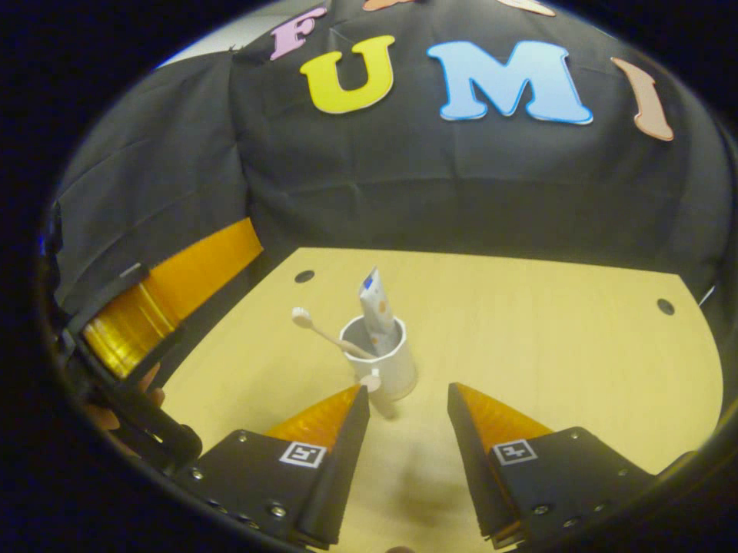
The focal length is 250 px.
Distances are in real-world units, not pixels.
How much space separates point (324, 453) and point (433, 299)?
406mm

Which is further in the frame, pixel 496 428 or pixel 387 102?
pixel 387 102

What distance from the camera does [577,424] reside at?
16.4cm

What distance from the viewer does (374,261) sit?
24.07 inches

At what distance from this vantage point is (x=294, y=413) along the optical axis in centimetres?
29.2

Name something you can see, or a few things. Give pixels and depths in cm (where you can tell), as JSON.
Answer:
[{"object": "toothbrush", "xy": [318, 330]}, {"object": "cup", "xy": [387, 362], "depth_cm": 24.1}, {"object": "desktop", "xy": [555, 346], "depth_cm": 28.2}, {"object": "toothpaste tube", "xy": [376, 309]}]

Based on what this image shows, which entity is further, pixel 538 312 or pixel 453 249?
pixel 453 249

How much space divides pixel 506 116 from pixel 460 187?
0.823 feet

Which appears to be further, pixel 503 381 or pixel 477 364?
pixel 477 364

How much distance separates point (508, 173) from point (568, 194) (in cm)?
16.2

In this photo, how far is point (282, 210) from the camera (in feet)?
2.856

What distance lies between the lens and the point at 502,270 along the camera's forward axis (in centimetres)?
48.0

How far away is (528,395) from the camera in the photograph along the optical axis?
235mm

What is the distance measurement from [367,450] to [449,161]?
67.1 cm

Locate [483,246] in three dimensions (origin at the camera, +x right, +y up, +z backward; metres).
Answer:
(0.306, 0.096, -0.616)

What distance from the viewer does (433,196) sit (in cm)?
60.6

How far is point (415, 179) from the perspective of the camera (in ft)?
1.975

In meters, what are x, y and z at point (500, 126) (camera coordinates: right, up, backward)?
(0.284, 0.406, -0.414)
